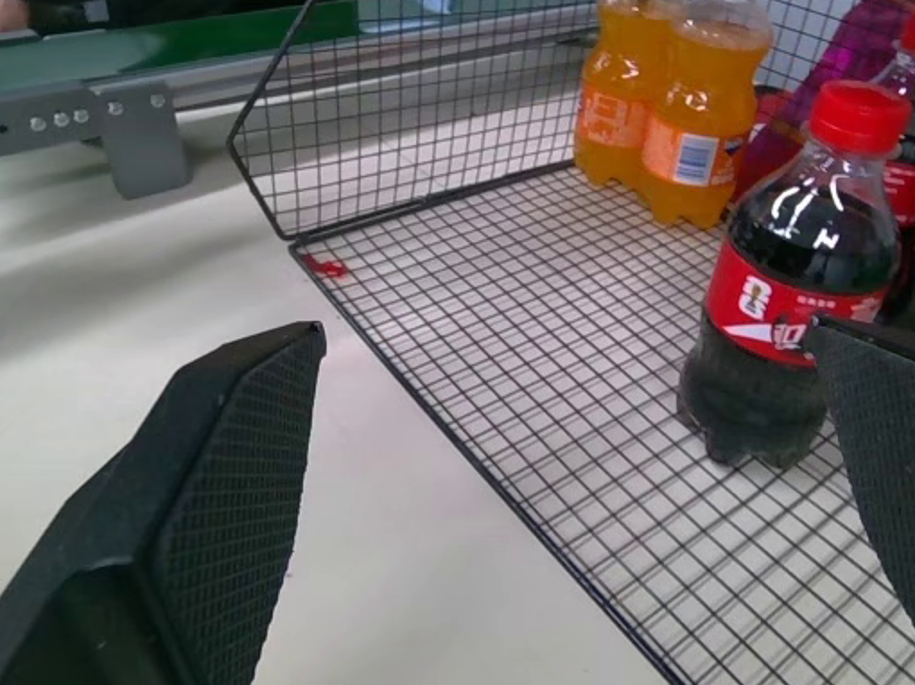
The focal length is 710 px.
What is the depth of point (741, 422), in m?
0.288
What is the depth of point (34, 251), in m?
0.387
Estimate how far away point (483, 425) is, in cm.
30.9
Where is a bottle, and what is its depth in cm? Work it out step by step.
Pixel: (810, 248)
Opposite edges: (748, 453), (863, 83)
Apparent size = √((863 − 748)² + (453 − 83)²) = 387 px
Actual size ≈ 14.7 cm
Distance = focal length × actual size / apparent size = 710 × 14.7 / 387 = 27.0 cm
